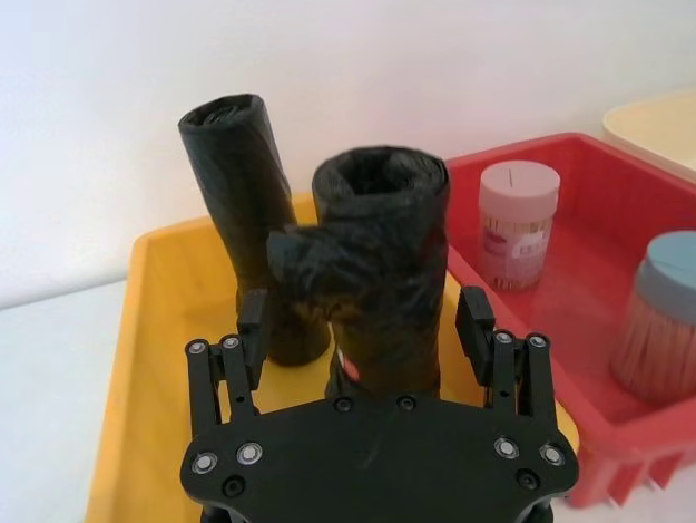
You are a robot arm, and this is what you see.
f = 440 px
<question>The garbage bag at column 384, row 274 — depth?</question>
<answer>The garbage bag at column 384, row 274 appears at a camera distance of 130 mm.</answer>
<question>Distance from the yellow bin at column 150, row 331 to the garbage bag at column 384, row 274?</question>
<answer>The vector from the garbage bag at column 384, row 274 to the yellow bin at column 150, row 331 has a length of 196 mm.</answer>
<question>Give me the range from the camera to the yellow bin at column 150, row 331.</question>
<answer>The yellow bin at column 150, row 331 appears at a camera distance of 269 mm.</answer>
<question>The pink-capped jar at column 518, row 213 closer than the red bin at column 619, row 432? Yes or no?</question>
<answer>No</answer>
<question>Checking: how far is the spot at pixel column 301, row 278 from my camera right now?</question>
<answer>The distance from the camera to the spot at pixel column 301, row 278 is 131 mm.</answer>
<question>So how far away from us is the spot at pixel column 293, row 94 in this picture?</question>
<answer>The spot at pixel column 293, row 94 sits 337 mm from the camera.</answer>
